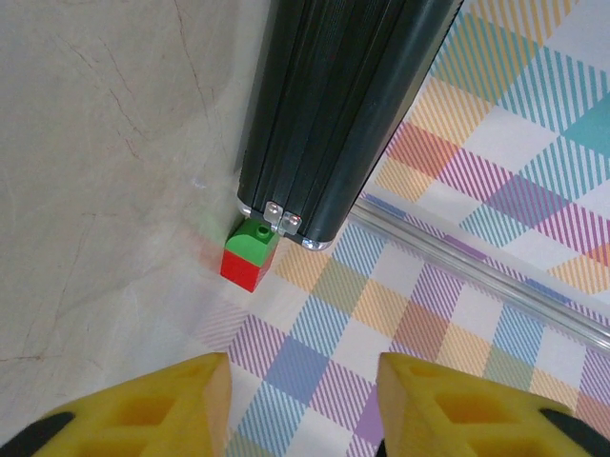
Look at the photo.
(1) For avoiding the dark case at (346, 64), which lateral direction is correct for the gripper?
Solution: Left.
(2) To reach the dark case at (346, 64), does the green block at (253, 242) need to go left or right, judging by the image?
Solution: Right.
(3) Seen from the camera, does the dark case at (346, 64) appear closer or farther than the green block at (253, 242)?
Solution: Closer.
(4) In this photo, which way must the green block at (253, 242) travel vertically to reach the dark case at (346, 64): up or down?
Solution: Up.
